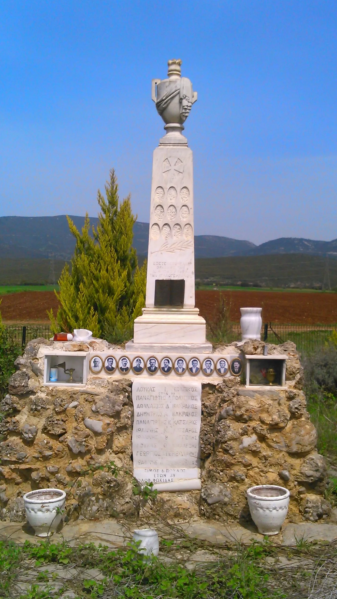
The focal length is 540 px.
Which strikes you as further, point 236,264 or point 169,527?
point 236,264

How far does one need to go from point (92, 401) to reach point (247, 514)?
6.36ft

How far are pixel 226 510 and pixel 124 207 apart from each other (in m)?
8.09

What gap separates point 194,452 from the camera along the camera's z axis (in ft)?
19.4

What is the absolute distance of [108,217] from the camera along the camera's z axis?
12.1 metres

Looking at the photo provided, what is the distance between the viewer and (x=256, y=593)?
3606 mm

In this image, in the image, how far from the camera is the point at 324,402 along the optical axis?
9687 millimetres

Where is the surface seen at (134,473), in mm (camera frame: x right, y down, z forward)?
(-373, 1911, 5884)

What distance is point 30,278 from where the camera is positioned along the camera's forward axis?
208 feet

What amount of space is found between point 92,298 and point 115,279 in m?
0.66

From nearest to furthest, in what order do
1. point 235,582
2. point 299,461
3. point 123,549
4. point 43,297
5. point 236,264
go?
1. point 235,582
2. point 123,549
3. point 299,461
4. point 43,297
5. point 236,264

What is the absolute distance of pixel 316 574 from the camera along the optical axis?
386 centimetres

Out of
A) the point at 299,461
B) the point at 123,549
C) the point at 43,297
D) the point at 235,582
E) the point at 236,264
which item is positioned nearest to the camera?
the point at 235,582

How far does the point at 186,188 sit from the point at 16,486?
3981mm

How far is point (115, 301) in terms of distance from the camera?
37.8 ft

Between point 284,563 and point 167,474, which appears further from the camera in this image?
point 167,474

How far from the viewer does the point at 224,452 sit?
5424mm

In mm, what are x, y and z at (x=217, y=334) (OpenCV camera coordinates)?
(1180, 838, 12973)

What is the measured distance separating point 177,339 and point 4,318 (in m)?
22.0

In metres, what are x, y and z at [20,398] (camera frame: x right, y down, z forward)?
(-1.58, 1.06, 5.73)

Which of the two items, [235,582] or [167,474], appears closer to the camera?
[235,582]

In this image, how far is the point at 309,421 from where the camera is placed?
5503 millimetres

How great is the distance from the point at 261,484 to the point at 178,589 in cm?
185
